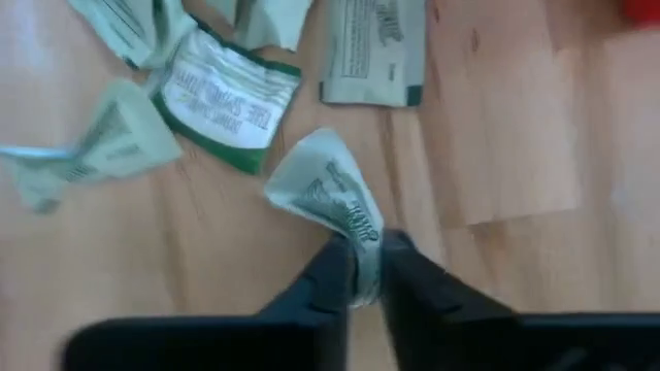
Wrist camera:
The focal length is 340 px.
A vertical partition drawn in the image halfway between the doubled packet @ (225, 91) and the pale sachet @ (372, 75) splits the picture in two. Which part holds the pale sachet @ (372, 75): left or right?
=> right
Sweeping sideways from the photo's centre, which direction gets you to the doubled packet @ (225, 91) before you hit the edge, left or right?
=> left
